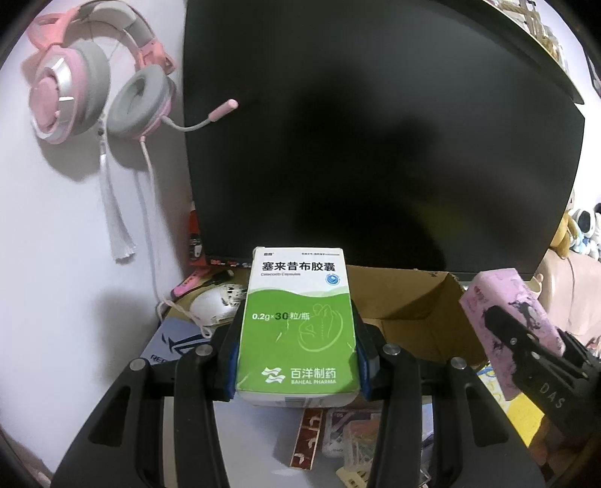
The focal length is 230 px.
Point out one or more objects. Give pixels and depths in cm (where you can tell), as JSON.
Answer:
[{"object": "large dark monitor", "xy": [375, 131], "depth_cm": 19.2}, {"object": "tissue pack", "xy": [503, 300]}, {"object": "pink headset", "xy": [94, 86]}, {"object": "open cardboard box", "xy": [405, 304], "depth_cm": 31.2}]

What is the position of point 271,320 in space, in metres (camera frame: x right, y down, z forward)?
(-0.010, 0.030, 0.090)

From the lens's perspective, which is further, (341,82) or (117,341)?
(117,341)

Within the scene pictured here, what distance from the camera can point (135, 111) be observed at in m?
0.172

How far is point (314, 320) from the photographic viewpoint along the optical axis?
90 millimetres

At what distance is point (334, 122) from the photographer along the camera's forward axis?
0.630ft

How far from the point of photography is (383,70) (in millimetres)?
156

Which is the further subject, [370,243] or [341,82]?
[370,243]

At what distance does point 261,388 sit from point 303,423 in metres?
0.173

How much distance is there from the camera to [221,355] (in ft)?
0.241

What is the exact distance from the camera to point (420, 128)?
0.600 ft

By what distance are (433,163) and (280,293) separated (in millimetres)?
211

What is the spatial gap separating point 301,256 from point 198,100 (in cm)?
19.2

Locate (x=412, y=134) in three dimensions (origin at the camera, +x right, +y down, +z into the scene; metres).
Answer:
(0.113, -0.110, 0.189)

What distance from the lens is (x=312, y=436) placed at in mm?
171

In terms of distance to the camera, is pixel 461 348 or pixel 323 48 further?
pixel 461 348

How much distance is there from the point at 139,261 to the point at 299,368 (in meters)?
0.335

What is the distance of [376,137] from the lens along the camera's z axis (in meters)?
0.196
